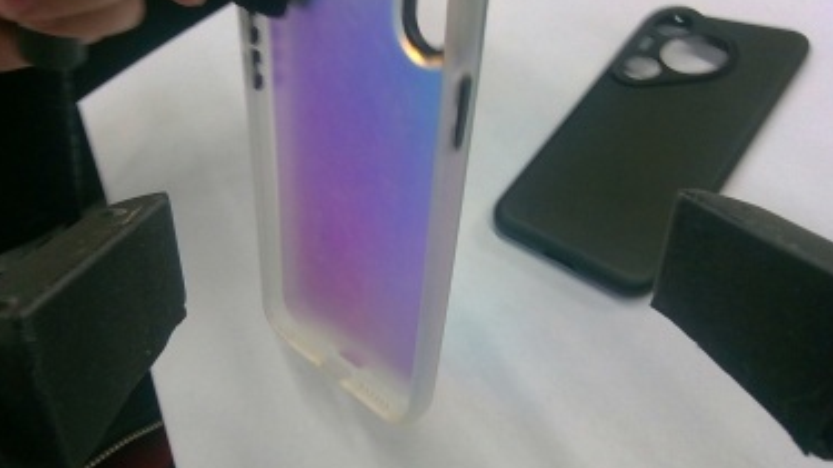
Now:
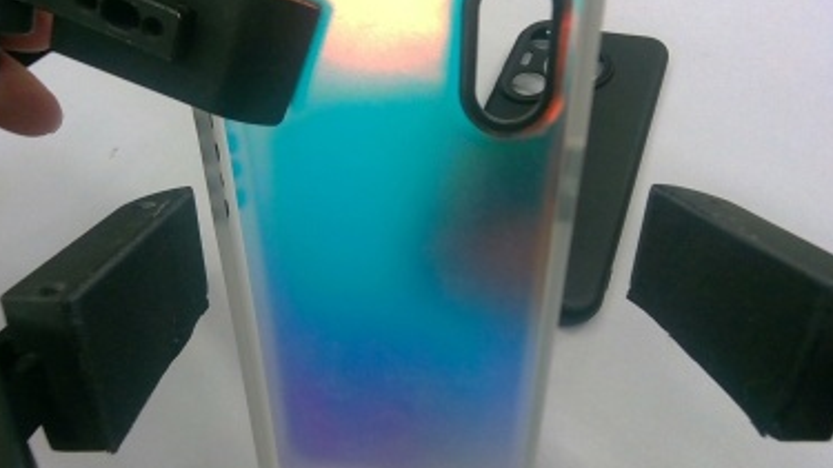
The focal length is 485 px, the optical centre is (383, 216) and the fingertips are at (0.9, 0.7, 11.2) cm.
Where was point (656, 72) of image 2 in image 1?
[789, 64]
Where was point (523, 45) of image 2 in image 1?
[645, 30]
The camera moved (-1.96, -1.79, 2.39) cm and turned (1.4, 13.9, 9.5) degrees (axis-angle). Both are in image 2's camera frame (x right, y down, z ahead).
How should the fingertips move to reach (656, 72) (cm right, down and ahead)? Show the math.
Same point in image 1: (789, 64)
Lens distortion: small
Without the rotation = (789, 64) rotated by (-1.4, -13.9, -9.5) degrees = (595, 51)
Parallax in x = 595 - 656 = -61 px
Pixels from centre = 595 - 383 = 212 px
Depth = (focal length × move right - pixels from centre × move ahead) / parallax = (485 × (-1.96) - 212 × 2.39) / (-61) = (-950.6 - 506.68) / (-61) = -1457.28 / (-61) = 23.9 cm
Right of the camera ≈ 13.6 cm
Down from the camera ≈ -7.2 cm
From the fingertips = (right, down, depth) - fingertips = (13.6, -7.2, 23.9) - (0.9, 0.7, 11.2) = (12.7, -7.9, 12.7) cm
Is that point where the fingertips would close? no
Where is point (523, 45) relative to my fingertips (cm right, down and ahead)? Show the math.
Same point in image 1: (645, 30)
Lens distortion: small
Without the rotation = (645, 30) rotated by (-1.4, -13.9, -9.5) degrees = (478, 31)
Parallax in x = 478 - 523 = -45 px
Pixels from centre = 478 - 383 = 95 px
Depth = (focal length × move right - pixels from centre × move ahead) / parallax = (485 × (-1.96) - 95 × 2.39) / (-45) = (-950.6 - 227.05) / (-45) = -1177.65 / (-45) = 26.2 cm
Right of the camera = (x - centre x) × depth / focal length = (523 - 383) × 26.2 / 485 = 7.6 cm
Down from the camera = (y - centre y) × depth / focal length = (45 - 216) × 26.2 / 485 = -9.2 cm
From the fingertips = (right, down, depth) - fingertips = (7.6, -9.2, 26.2) - (0.9, 0.7, 11.2) = (6.7, -9.9, 15.0) cm
Is that point where the fingertips would close? no
